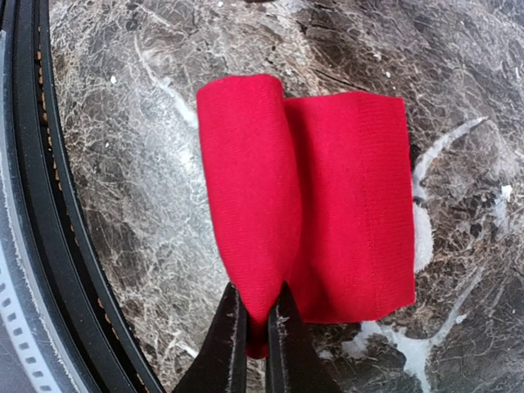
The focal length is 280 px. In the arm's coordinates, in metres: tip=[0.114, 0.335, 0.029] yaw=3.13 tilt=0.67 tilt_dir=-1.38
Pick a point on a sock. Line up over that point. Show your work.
Sock: at (311, 205)
Going straight down, the gripper lands at: (257, 297)
Gap right in the picture ≈ 0.016 m
Gap up in the picture ≈ 0.028 m
Picture right, in the arm's axes = (cos(yaw), sin(yaw)) = (cos(3.13), sin(3.13)) = (-1.000, 0.012)
Picture up, in the arm's axes = (-sin(yaw), cos(yaw)) = (-0.012, -1.000)
Move = gap right * picture right + gap up * picture up = 0.016 * (-1.000, 0.012) + 0.028 * (-0.012, -1.000) = (-0.016, -0.028) m
New position = tip + move = (0.114, 0.335) + (-0.016, -0.028) = (0.098, 0.307) m
Length of the move = sqrt((-0.016)^2 + (-0.028)^2) = 0.032 m
Lined up before moving (within 0.02 m)? 0.032 >= 0.02, so no
